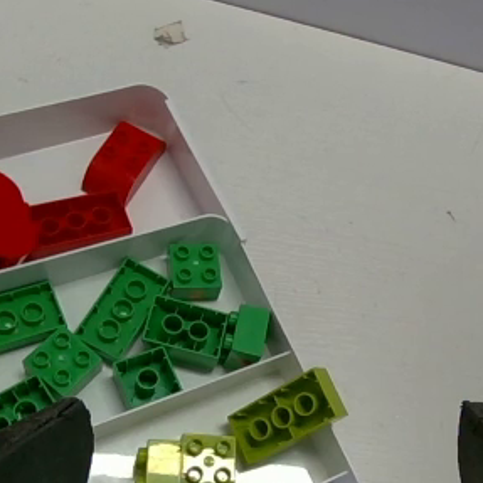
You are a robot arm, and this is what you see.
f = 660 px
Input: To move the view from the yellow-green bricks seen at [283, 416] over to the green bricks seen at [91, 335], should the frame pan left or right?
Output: Left
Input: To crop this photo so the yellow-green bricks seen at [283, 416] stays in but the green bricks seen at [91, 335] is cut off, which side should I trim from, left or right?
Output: Left
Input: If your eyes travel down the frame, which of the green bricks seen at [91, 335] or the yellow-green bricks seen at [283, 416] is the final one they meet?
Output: The yellow-green bricks
